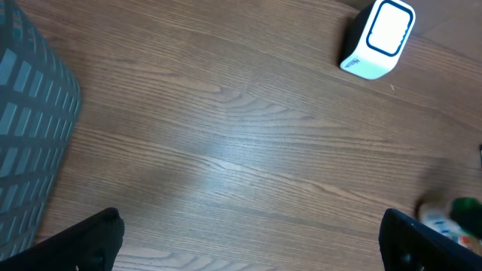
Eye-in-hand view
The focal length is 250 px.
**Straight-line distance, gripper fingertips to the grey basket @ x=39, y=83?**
From the end effector fingertips to the grey basket @ x=39, y=83 it is 24.3 centimeters.

